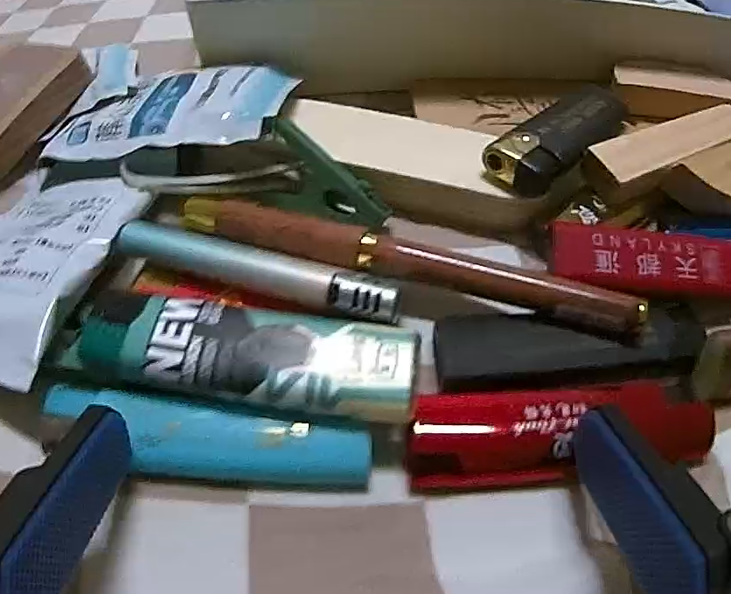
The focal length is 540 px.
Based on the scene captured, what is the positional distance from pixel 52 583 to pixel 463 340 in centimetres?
10.6

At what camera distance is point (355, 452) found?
0.115 metres

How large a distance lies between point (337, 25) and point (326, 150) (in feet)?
0.186

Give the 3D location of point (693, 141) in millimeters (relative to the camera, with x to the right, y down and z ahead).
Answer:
(124, -56, 168)

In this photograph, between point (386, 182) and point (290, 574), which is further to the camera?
point (386, 182)

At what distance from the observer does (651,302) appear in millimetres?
143

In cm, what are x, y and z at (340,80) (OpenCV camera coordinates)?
(-1.0, -8.8, 20.7)

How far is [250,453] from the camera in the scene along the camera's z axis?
112mm

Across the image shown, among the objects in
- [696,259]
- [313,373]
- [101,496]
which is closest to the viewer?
[101,496]

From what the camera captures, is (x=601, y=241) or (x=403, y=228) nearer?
(x=601, y=241)

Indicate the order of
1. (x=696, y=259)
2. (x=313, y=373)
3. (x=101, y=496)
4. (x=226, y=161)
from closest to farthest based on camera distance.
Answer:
(x=101, y=496), (x=313, y=373), (x=696, y=259), (x=226, y=161)

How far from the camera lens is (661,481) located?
0.261 ft

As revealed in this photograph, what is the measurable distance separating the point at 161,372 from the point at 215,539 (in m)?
0.040

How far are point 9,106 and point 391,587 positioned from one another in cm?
21.4

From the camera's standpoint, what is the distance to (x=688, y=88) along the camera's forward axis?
0.615ft

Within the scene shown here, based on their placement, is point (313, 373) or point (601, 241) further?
point (601, 241)

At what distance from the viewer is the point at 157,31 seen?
0.837 feet

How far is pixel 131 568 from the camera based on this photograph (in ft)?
0.337

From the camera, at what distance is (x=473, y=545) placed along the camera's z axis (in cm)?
11.0

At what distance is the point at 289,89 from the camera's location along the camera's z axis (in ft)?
0.586

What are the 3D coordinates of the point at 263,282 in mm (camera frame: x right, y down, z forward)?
(-26, -4, 135)

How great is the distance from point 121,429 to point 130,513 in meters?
0.023

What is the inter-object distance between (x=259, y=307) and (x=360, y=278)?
0.028 m
